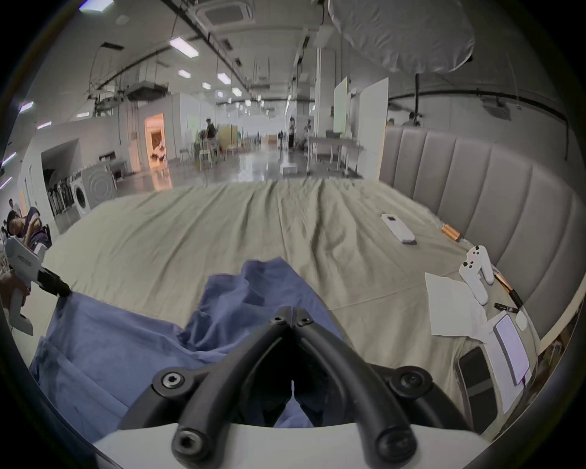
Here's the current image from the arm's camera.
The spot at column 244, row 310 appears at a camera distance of 23.3 cm.
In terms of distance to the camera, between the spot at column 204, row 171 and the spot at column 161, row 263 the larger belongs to the spot at column 204, row 171.
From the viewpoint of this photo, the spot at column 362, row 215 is 51.3 cm away.
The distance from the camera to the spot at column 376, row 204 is 59.7 cm.
